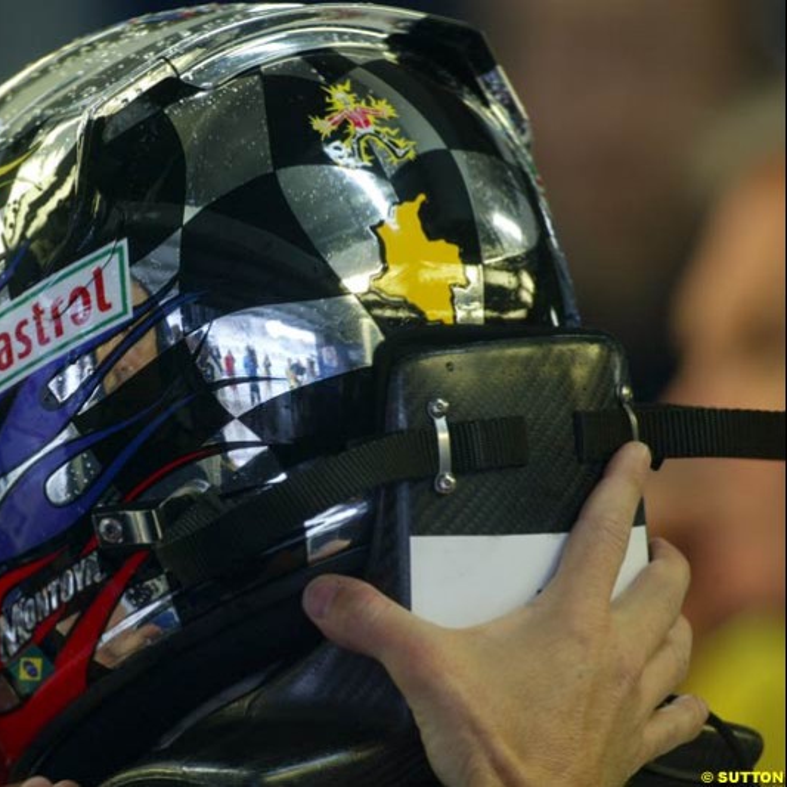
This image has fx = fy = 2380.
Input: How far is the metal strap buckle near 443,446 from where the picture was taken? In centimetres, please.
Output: About 85.7 cm.
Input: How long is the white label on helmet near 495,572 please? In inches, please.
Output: About 3.4 in, I think.
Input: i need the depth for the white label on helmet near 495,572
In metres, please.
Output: The camera is 0.866 m from the white label on helmet near 495,572.
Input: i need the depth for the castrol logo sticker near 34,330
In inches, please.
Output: I'd say 35.9 in.
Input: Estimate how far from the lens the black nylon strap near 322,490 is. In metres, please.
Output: The camera is 0.852 m from the black nylon strap near 322,490.
